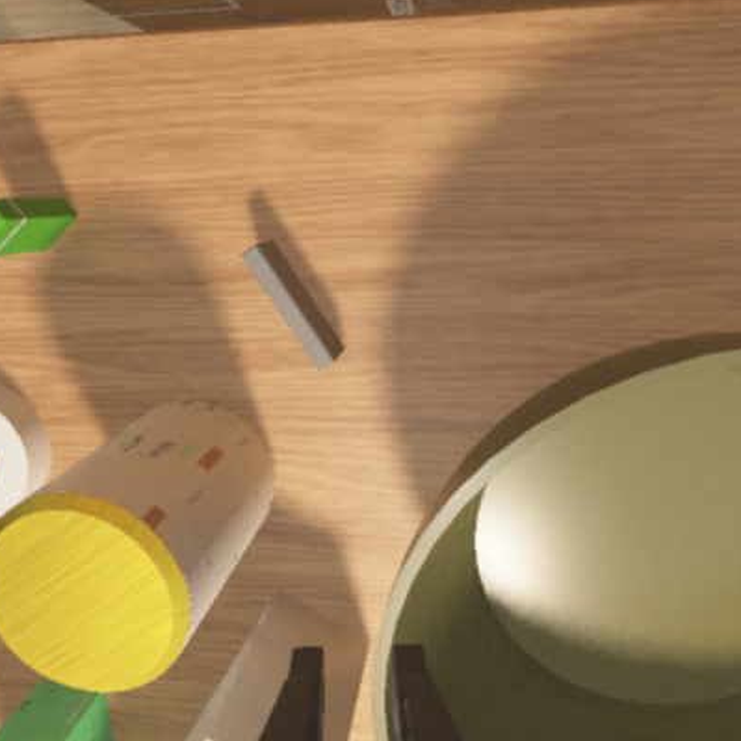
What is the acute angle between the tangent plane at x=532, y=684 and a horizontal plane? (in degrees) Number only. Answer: 67
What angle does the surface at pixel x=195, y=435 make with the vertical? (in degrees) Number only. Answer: 0
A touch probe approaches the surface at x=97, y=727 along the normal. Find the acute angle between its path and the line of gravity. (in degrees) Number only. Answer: 90
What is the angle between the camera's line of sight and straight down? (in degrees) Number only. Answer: 16
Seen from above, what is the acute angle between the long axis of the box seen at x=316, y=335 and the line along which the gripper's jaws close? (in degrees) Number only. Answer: 57
